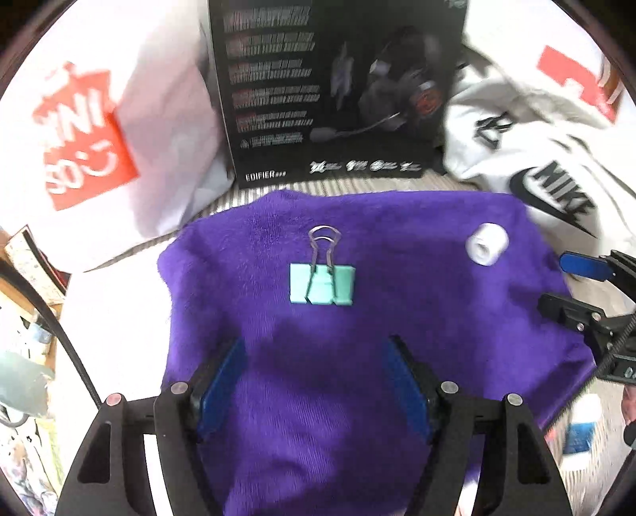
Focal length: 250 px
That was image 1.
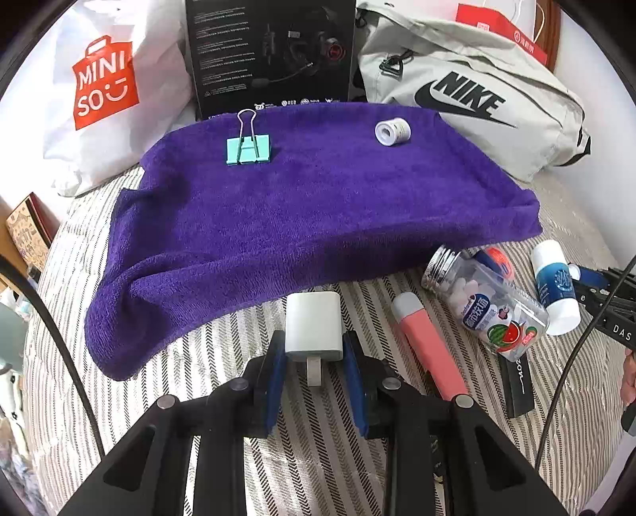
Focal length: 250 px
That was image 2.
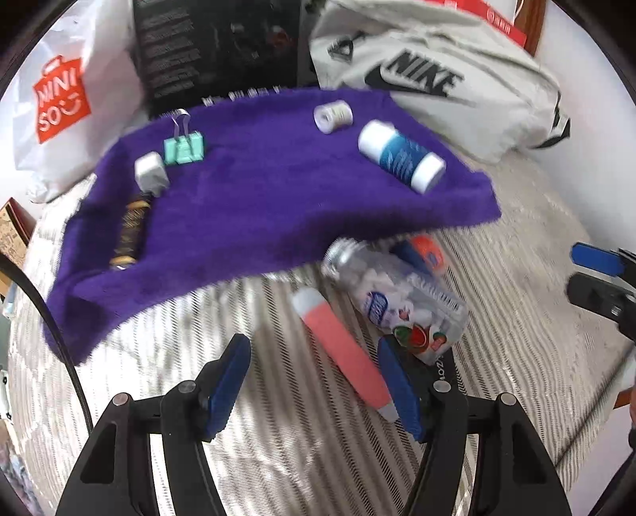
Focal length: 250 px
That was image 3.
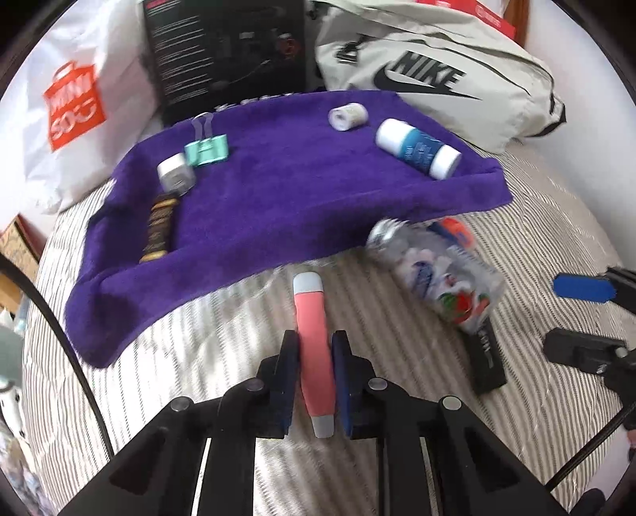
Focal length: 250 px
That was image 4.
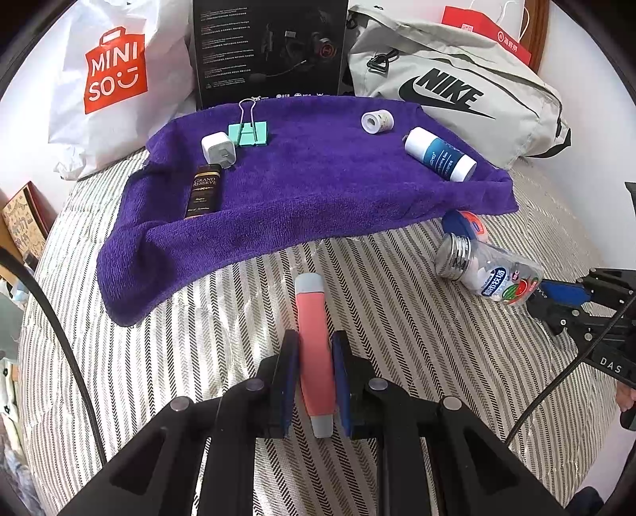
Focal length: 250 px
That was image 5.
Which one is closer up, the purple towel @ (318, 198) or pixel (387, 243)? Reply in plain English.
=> Depth-wise, of the purple towel @ (318, 198) and pixel (387, 243), the nearer is the purple towel @ (318, 198).
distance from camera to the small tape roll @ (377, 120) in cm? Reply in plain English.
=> From where the picture was taken, the small tape roll @ (377, 120) is about 24.3 cm away.
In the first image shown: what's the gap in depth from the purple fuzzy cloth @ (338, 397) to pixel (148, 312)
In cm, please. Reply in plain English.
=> Relative to the purple fuzzy cloth @ (338, 397), pixel (148, 312) is further back by 2.8 cm.
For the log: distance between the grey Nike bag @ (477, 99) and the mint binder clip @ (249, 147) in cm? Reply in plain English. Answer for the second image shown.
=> The actual distance between the grey Nike bag @ (477, 99) and the mint binder clip @ (249, 147) is close to 29.1 cm.
